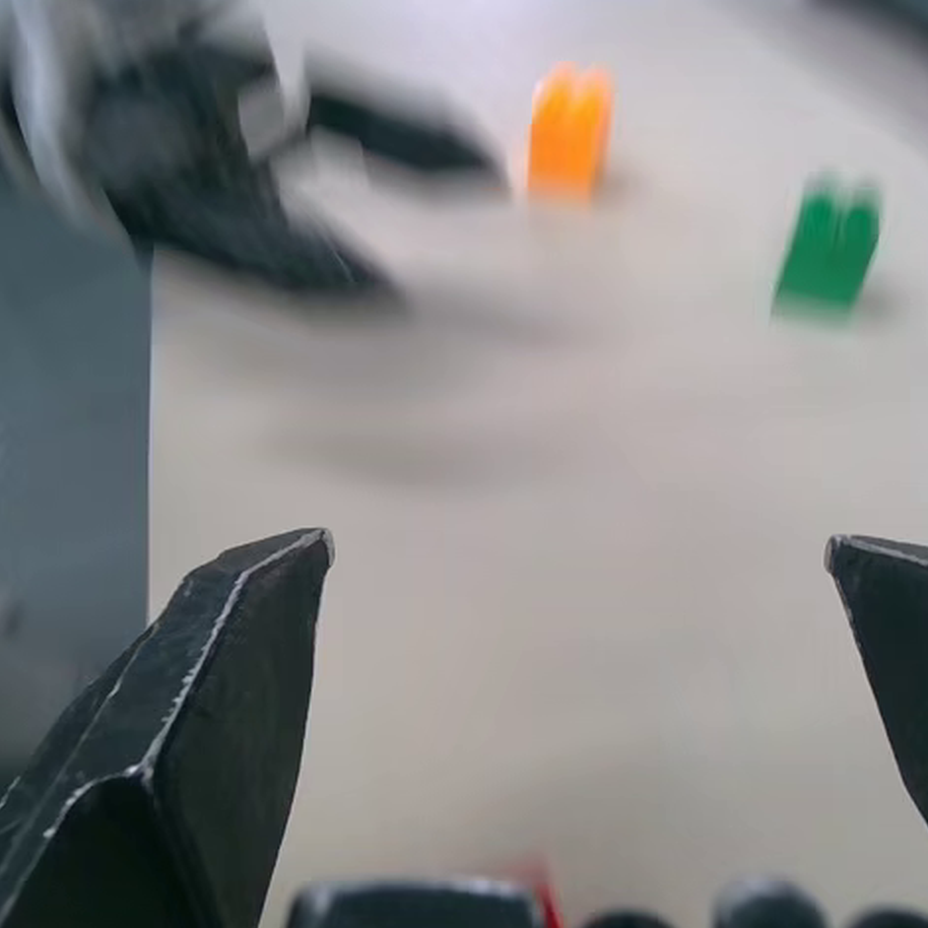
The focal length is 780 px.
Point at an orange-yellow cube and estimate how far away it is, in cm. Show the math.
Position in the image: (574, 101)
Edge pixels: (533, 128), (607, 134)
Apparent span = √((607 − 533)² + (134 − 128)²) = 74 px
Actual span ≈ 3.6 cm
Depth = focal length × actual span ÷ apparent span = 780 × 3.6 ÷ 74 = 37.9 cm
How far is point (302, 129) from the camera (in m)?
0.242
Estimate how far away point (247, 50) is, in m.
0.220
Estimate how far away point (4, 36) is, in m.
0.214
